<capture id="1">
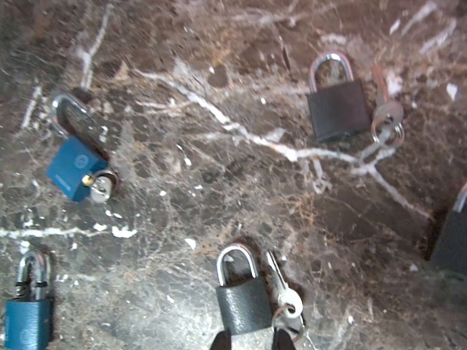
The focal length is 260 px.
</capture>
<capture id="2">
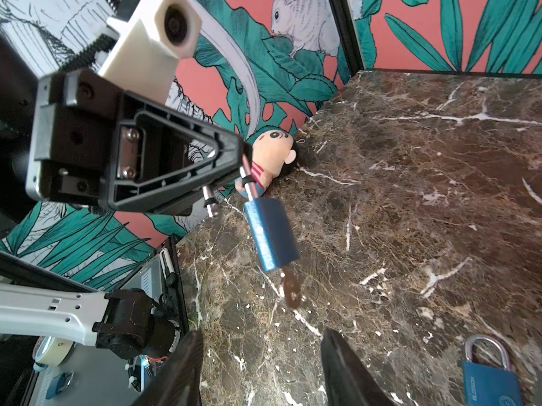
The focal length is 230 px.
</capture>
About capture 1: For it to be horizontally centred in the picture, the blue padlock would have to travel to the right.
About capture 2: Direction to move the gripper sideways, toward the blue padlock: right.
